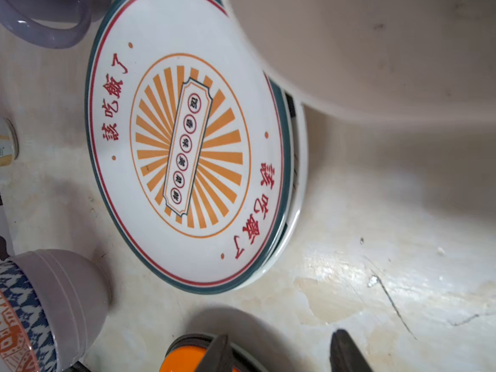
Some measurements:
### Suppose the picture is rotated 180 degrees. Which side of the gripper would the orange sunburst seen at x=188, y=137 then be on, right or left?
Right.

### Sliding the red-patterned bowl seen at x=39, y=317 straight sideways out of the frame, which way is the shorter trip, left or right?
Left.

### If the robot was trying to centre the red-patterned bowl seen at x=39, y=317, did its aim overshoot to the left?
No.

